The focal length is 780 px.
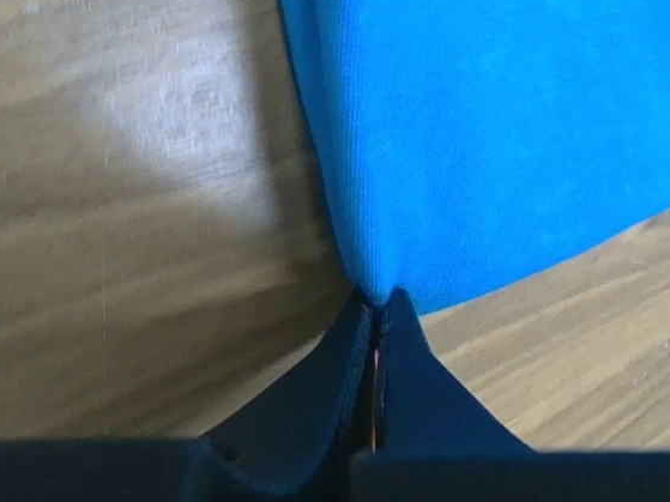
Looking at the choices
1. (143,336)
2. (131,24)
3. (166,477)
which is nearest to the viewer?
(166,477)

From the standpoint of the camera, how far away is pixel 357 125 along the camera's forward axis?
5.25 inches

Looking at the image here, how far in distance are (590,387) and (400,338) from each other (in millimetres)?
121

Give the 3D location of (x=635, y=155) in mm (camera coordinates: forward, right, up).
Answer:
(176, 71, 22)

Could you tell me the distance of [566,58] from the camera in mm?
154

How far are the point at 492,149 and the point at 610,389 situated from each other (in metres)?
0.10

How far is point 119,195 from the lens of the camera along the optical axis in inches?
4.85

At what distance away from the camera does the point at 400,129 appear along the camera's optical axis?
139 millimetres

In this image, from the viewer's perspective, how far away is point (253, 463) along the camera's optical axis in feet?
0.24

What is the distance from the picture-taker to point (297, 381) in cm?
9.9

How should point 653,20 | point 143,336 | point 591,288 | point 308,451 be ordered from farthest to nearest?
1. point 591,288
2. point 653,20
3. point 143,336
4. point 308,451

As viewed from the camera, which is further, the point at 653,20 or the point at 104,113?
the point at 653,20

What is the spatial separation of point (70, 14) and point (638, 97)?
4.75 inches

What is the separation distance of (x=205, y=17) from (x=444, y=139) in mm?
50

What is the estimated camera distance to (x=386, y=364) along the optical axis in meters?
0.10

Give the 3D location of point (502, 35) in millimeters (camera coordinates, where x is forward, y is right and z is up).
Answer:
(143, 32, 41)

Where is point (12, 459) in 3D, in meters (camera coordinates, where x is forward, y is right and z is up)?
(0.036, -0.014, -0.009)

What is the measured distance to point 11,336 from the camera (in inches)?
4.83

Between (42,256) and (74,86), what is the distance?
2.6cm

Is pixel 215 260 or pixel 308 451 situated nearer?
pixel 308 451

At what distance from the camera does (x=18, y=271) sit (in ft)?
0.39

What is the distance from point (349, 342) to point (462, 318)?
6.8 centimetres

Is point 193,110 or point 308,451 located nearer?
point 308,451
